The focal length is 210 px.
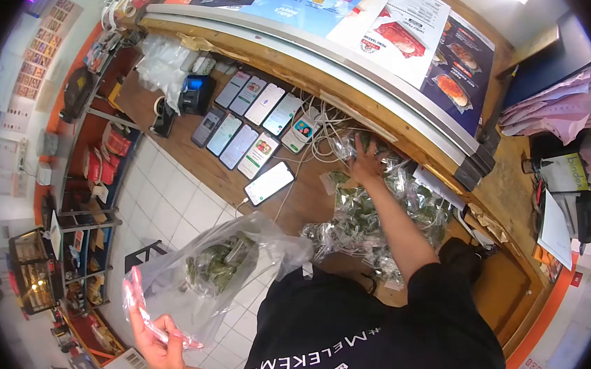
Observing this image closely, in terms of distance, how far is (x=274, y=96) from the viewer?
71.3cm

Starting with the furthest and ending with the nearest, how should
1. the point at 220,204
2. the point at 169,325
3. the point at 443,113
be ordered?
1. the point at 220,204
2. the point at 443,113
3. the point at 169,325

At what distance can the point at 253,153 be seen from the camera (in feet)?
2.352

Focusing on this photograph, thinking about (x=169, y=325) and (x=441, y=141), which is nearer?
(x=169, y=325)

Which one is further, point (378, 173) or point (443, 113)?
point (378, 173)

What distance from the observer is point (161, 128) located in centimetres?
75.7

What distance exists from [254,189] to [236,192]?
190.1cm

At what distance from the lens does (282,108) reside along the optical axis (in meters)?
0.711

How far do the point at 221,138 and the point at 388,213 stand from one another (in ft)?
2.005

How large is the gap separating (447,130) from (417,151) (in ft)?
0.202

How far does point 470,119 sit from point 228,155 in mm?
717

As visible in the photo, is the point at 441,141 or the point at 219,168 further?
the point at 219,168

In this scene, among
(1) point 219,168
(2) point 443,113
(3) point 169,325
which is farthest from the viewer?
(1) point 219,168

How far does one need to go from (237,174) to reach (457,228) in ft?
2.747

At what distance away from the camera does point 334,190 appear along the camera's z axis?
0.677m

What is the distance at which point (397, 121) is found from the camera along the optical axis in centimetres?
28.0

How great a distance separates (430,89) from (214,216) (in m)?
1.679

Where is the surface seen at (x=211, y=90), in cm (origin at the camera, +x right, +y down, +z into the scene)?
(-33.6, -37.7, 75.1)

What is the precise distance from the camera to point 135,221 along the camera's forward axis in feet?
5.985

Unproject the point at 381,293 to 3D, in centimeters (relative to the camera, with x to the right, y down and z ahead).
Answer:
(30.3, 38.3, 64.1)

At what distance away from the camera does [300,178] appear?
69.4 cm

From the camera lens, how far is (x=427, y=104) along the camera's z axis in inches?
10.04

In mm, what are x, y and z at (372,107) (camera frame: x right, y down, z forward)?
(113, -113, 286)
